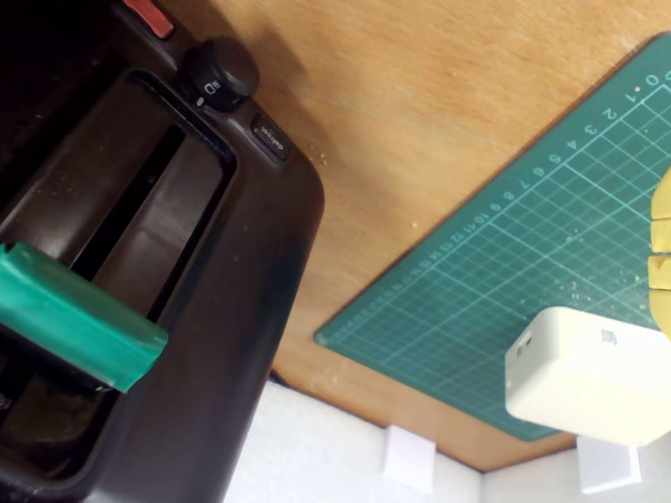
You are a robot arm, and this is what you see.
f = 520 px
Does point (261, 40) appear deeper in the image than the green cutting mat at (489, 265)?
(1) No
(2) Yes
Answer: (1) No
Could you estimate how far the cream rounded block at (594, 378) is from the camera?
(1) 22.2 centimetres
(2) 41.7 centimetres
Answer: (2) 41.7 centimetres
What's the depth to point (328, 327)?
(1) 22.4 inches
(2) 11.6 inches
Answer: (1) 22.4 inches
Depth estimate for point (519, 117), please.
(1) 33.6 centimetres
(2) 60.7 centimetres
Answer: (1) 33.6 centimetres
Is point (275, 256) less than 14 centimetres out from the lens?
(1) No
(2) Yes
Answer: (1) No
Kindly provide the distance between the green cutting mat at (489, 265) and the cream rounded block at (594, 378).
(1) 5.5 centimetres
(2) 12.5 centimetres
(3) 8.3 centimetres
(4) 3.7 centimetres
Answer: (2) 12.5 centimetres
